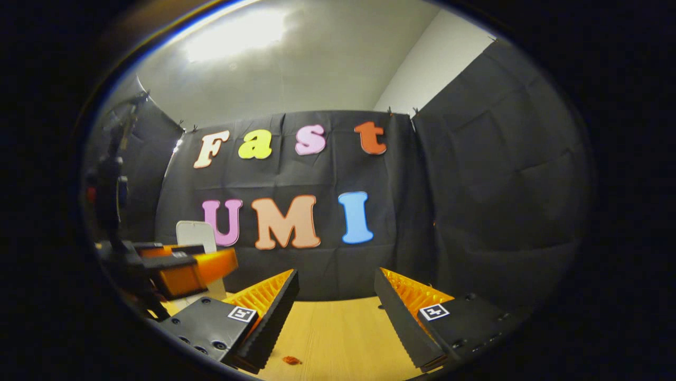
the spot at [416, 129] distance from the spot at [424, 116] (metres):
0.155
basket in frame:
No
estimated depth of the spot at [432, 146] (metres):
1.029
